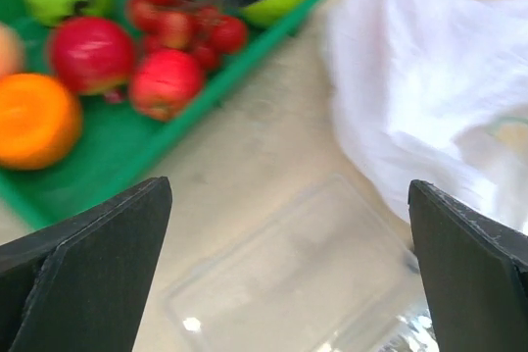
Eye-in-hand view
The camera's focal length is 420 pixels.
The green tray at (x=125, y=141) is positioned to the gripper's left.
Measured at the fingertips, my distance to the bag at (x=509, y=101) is 8.5 inches.
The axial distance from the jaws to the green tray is 6.9 inches.
